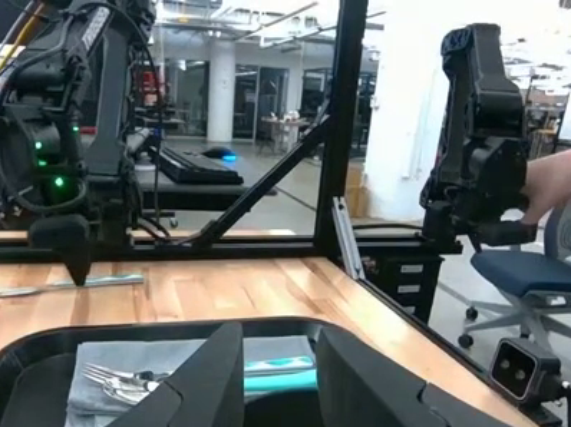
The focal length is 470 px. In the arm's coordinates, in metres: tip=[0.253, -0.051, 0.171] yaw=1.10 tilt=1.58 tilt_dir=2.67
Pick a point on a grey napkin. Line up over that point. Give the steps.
Grey napkin: at (125, 356)
Where the gripper would land: below the picture
Error right in the picture ≈ -0.106 m
Error up in the picture ≈ 0.288 m
Picture right, in the arm's axes = (cos(yaw), sin(yaw)) = (cos(1.10), sin(1.10)) = (0.454, 0.891)
Picture up, in the arm's axes = (-sin(yaw), cos(yaw)) = (-0.891, 0.454)
Move = error right * picture right + error up * picture up = -0.106 * (0.454, 0.891) + 0.288 * (-0.891, 0.454) = (-0.305, 0.036) m
Goal = tip + move = (0.253, -0.051) + (-0.305, 0.036) = (-0.052, -0.015) m
Distance to move = sqrt((-0.305)^2 + 0.036^2) = 0.307 m
Lined up before moving (within 0.02 m)? 0.307 >= 0.02, so no
